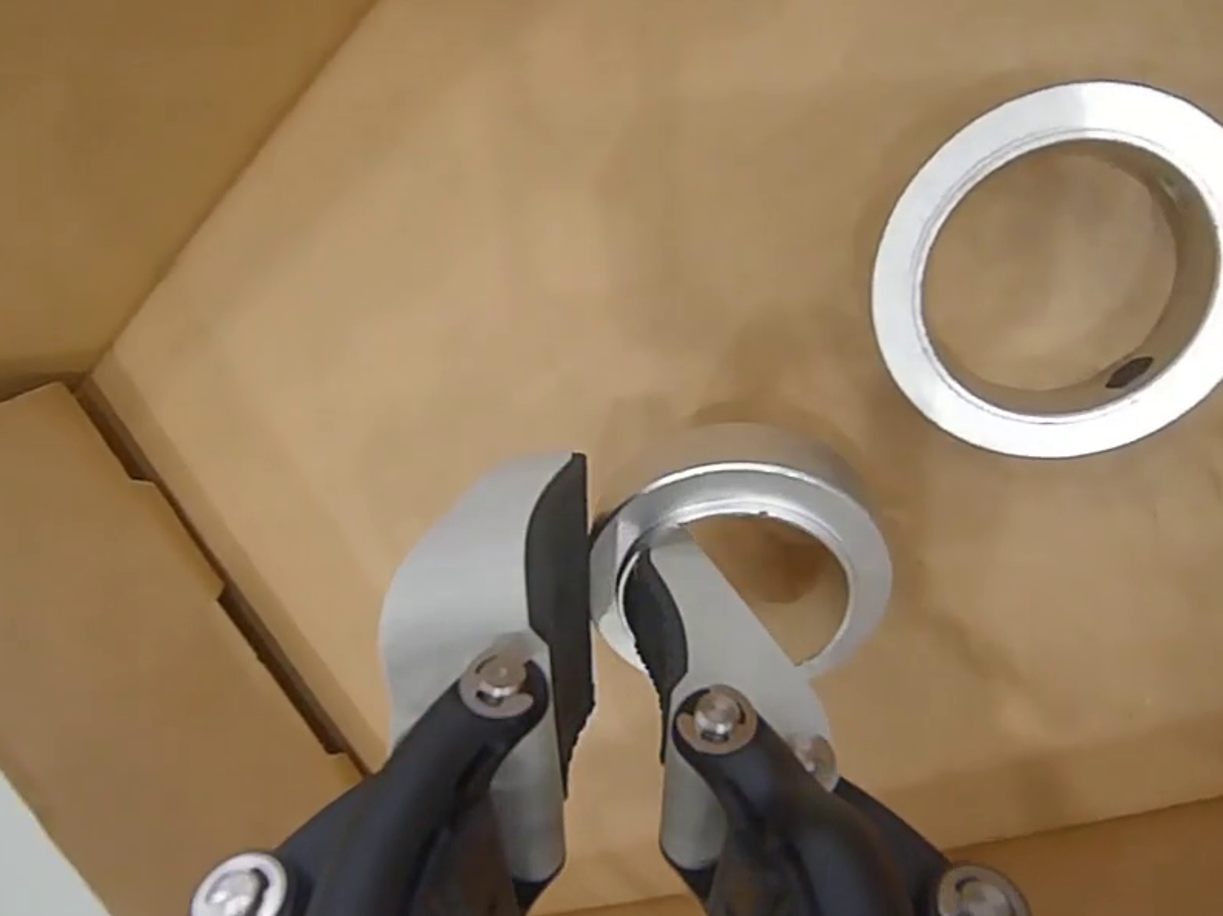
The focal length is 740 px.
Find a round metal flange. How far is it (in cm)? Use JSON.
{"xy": [1179, 147], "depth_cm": 8.8}
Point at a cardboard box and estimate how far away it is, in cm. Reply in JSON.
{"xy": [315, 113], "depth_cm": 14.8}
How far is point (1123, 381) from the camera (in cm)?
10.3
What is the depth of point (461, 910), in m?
0.076
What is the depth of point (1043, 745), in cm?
13.5
